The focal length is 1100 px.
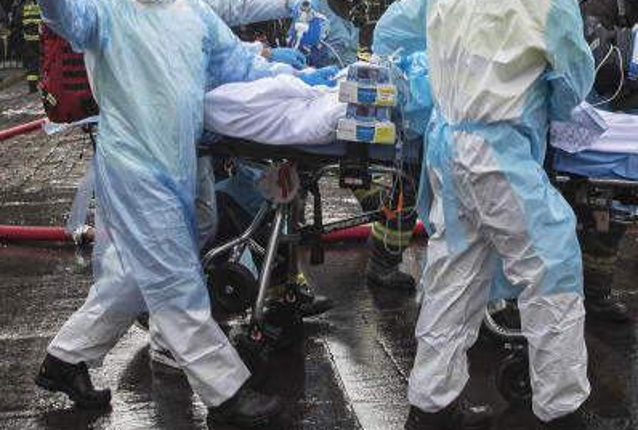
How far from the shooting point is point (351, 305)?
601 centimetres

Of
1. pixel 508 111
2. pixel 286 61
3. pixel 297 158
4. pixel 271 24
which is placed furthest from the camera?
pixel 271 24

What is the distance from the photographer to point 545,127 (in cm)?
422

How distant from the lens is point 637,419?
436 cm

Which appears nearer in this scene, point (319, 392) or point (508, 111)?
point (508, 111)

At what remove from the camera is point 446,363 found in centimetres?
415

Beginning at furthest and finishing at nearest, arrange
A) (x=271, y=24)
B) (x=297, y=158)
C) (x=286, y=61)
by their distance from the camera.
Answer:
1. (x=271, y=24)
2. (x=286, y=61)
3. (x=297, y=158)

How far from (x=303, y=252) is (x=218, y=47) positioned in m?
2.66

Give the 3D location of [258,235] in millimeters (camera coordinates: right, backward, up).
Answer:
(-282, -5272, -90)

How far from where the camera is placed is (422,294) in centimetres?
434

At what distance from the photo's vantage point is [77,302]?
6282 millimetres

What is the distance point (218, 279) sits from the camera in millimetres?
5085

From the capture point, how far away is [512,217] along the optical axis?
3.93 metres

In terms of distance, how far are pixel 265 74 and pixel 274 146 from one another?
13.8 inches

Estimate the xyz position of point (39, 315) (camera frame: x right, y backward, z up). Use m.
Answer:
(-1.49, -6.07, -0.53)

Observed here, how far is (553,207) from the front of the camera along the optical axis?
3.95m

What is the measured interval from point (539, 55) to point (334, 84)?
1450 mm

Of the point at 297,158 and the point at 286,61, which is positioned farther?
the point at 286,61

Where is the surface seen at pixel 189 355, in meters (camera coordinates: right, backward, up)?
(-0.49, -4.29, -0.53)

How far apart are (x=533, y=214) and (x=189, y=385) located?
6.10ft

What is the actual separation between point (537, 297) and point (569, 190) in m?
1.32

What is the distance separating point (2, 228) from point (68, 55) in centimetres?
323

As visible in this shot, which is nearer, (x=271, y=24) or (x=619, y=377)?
(x=619, y=377)
